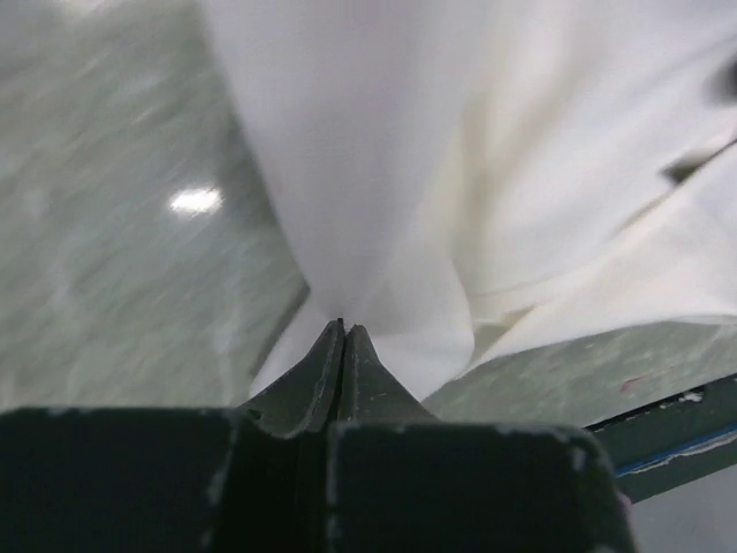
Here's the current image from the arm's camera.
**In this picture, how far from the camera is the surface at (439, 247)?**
21 cm

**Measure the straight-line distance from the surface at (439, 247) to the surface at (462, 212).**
2 cm

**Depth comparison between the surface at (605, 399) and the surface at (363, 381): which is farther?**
The surface at (605, 399)

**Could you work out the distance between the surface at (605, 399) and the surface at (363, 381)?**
28 cm

